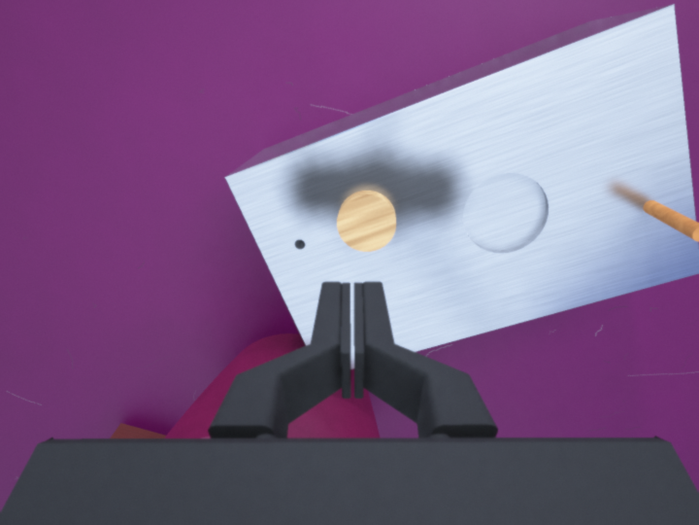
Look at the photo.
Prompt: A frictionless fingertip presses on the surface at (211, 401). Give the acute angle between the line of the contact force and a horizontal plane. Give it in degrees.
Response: 7°

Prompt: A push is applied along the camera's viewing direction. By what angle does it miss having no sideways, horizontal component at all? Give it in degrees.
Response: 24°

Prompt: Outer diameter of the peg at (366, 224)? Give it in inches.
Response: 1 inch

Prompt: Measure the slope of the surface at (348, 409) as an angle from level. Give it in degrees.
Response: 82°

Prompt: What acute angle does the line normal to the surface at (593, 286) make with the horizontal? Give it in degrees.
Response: 90°

